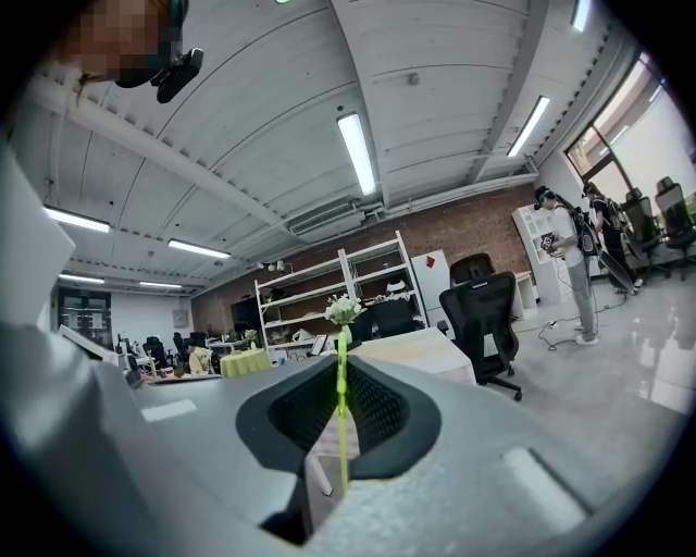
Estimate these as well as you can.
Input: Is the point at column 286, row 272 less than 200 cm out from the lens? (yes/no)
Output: No
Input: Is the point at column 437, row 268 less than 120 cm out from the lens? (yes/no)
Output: No
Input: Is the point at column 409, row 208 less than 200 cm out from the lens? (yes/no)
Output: No
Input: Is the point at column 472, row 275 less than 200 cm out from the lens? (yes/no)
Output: Yes
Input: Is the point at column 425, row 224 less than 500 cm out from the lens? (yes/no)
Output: Yes
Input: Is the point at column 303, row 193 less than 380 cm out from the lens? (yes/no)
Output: Yes
